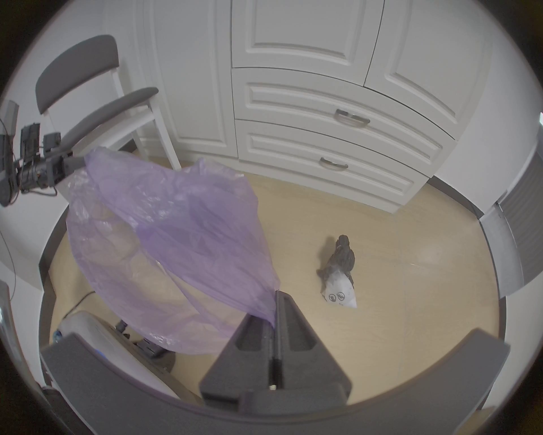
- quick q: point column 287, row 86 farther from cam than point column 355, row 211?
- no
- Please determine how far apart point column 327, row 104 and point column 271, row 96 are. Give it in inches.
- The actual distance between point column 327, row 104 and point column 271, row 96 is close to 6.9 inches.
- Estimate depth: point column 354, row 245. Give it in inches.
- The distance between the lens and point column 354, row 245 is 20.1 inches.
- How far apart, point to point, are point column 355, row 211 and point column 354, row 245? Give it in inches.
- Straight-line distance, point column 355, row 211 to point column 354, row 245: 6.8 inches.
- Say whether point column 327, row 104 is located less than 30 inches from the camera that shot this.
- yes
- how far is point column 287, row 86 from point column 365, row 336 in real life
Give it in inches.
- The vector from point column 365, row 336 to point column 287, row 86 has a length of 31.4 inches.
